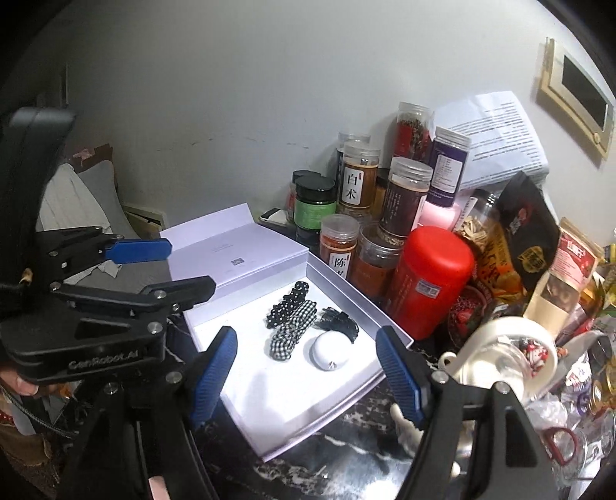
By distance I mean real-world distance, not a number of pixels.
d(point (233,452), point (342,137))	19.7 inches
point (422,398) camera distance	2.6 inches
point (233,452) distance from viewpoint	7.9 inches
point (143,104) depth	21.0 inches
camera-to-point (342,137) distance	14.8 inches
point (461,334) depth from viewpoint	10.2 inches
